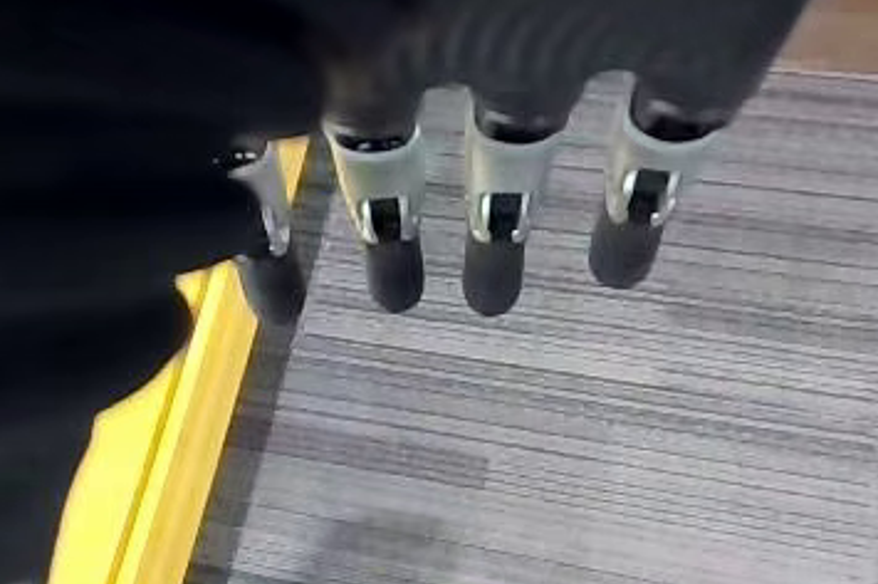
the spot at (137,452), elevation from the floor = 21.1 centimetres.
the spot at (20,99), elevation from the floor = 55.8 centimetres.
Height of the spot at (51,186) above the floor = 55.2 centimetres.
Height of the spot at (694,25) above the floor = 52.7 centimetres.
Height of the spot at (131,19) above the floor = 55.7 centimetres.
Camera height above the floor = 60.1 centimetres.
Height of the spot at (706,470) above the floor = 0.0 centimetres.
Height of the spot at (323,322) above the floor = 0.0 centimetres.
